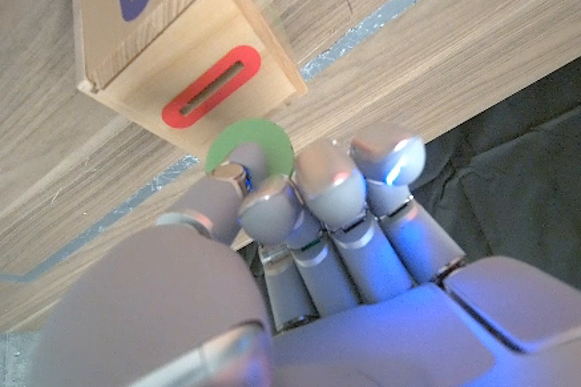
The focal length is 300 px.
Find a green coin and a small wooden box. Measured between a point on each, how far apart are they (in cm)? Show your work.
Green coin: at (257, 130), depth ≈ 12.7 cm
Small wooden box: at (186, 64), depth ≈ 14.5 cm
Difference in the image plane ≈ 5.2 cm
Depth difference = 14.5 - 12.7 = 1.8 cm
Straight-line distance = √(difference in the image plane² + depth difference²) = √(5.2² + 1.8²) = 5.5 cm
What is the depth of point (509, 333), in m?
0.060
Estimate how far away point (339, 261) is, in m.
0.103
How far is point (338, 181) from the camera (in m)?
0.077
